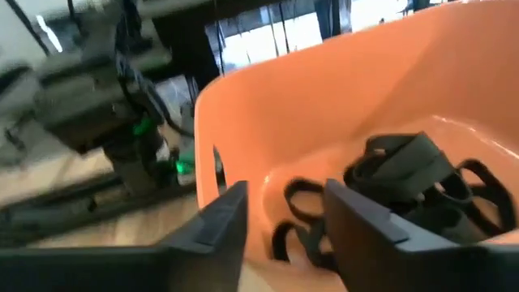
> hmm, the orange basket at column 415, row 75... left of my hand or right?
right
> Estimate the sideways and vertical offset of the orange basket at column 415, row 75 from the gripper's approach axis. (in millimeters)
142mm to the right / 29mm up
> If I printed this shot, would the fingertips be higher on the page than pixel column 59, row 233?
yes
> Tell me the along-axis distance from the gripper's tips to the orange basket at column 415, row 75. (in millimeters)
178mm
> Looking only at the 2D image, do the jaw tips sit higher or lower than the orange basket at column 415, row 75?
lower
